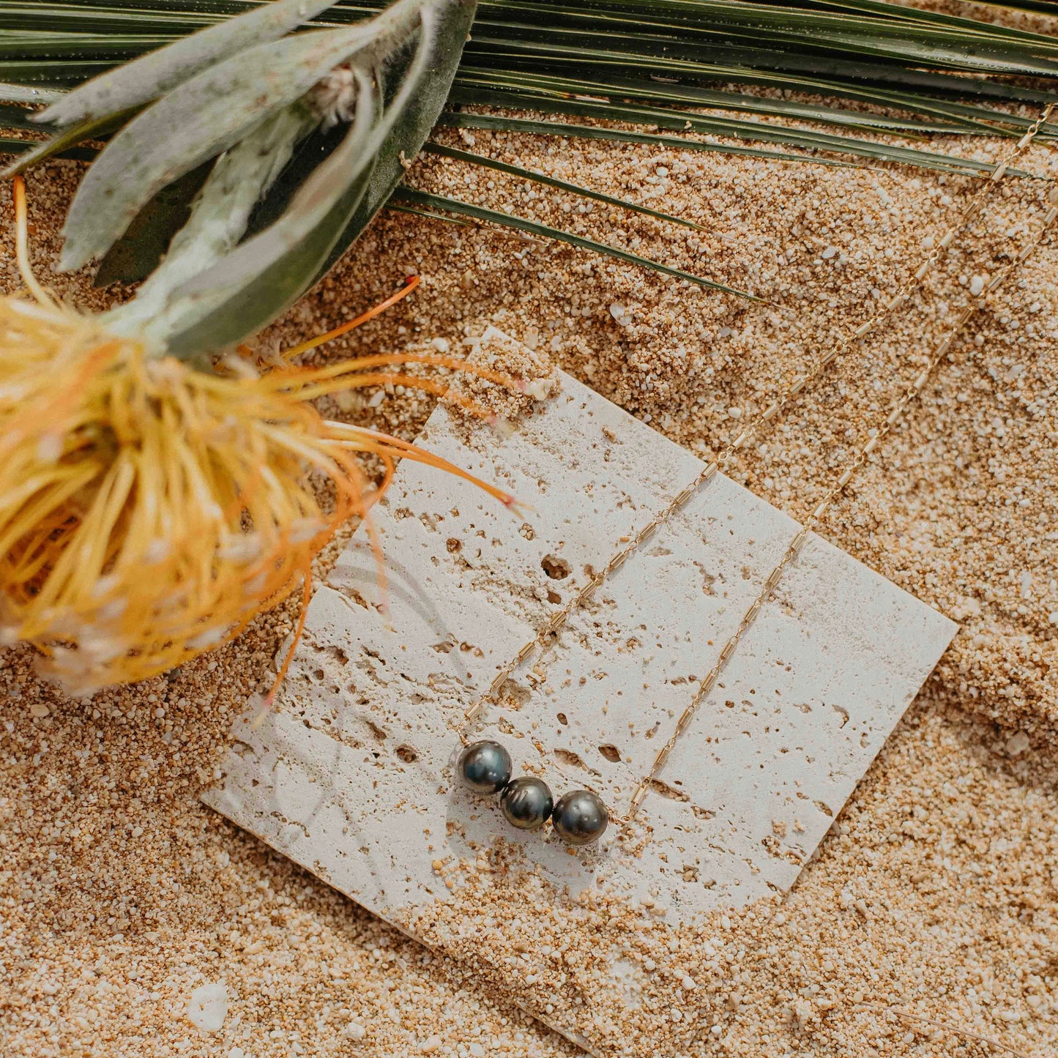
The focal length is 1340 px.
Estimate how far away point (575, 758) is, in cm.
24.8
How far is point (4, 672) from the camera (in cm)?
24.7
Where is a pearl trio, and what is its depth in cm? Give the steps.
Position in the image: (531, 796)
Endpoints: (459, 758), (602, 834)
Apparent size = √((602 - 459)² + (834 - 758)²) = 162 px
Physical size ≈ 2.9 cm
Depth = focal length · physical size / apparent size = 1340 · 2.9 / 162 = 24.0 cm
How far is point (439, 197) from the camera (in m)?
0.242
